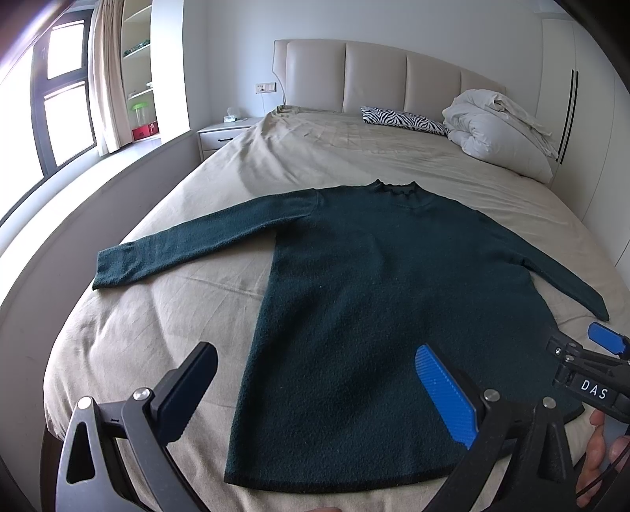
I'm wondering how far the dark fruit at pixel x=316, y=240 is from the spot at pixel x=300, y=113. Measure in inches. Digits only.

No dark fruit in this image

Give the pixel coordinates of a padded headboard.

x=374, y=75

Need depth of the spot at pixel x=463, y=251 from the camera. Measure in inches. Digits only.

14.4

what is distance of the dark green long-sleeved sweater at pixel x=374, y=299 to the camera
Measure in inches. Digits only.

11.4

